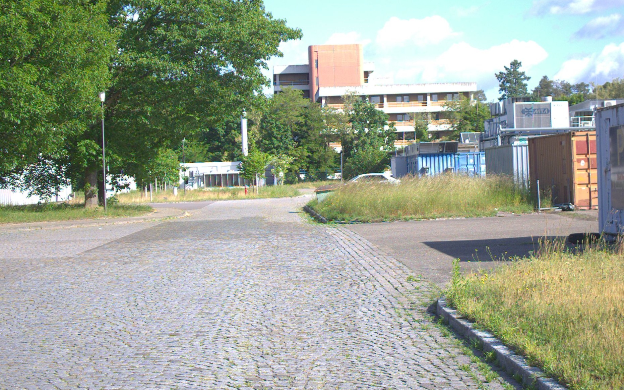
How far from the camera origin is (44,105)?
38616 mm

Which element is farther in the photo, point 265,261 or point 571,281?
point 265,261

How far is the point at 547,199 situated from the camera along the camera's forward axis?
38587 millimetres

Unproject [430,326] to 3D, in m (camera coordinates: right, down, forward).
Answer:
(1.23, 1.35, 11.89)

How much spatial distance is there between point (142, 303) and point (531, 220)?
19680mm

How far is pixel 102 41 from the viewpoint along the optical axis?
43.9 meters

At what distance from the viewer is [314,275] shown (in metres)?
17.7

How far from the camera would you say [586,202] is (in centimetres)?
3730

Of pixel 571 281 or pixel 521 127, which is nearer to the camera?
pixel 571 281

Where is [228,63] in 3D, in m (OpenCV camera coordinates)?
(-3.91, -6.13, 53.85)

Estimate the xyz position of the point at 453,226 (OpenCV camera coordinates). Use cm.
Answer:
(375, 83, 3036)

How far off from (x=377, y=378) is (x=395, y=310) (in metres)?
4.46

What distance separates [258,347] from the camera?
10.3 meters

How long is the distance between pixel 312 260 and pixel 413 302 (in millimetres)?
6816

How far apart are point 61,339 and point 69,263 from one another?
34.2ft

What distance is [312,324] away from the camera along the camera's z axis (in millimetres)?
11864

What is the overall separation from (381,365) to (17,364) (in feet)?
9.82

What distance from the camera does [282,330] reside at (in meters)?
11.5

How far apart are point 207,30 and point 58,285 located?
118 feet

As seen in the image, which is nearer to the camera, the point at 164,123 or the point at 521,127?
the point at 164,123

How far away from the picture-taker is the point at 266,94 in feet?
175

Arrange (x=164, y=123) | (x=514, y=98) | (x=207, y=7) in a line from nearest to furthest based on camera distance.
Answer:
(x=207, y=7) < (x=164, y=123) < (x=514, y=98)

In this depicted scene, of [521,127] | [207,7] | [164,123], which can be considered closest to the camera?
[207,7]
